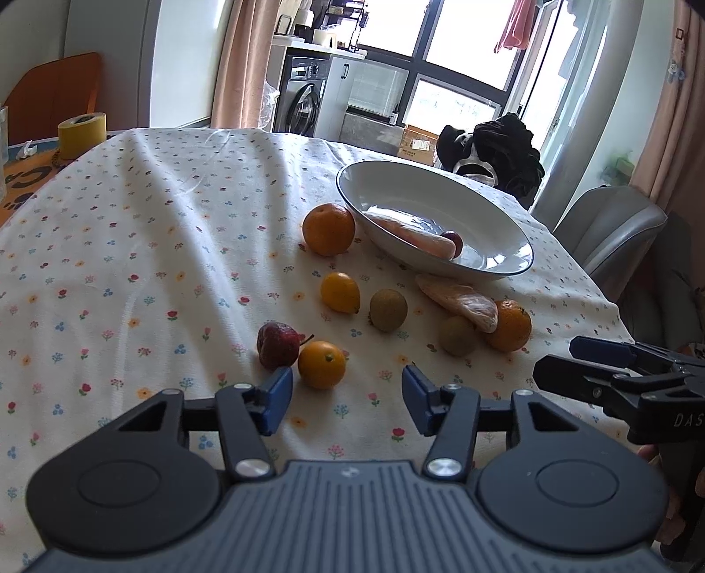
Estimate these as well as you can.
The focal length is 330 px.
* **object width the large orange @ x=329, y=225:** 40mm
* **the kiwi @ x=387, y=305 real width:** 24mm
* **which nearer the large orange @ x=329, y=225 vs the kiwi @ x=387, y=305:** the kiwi
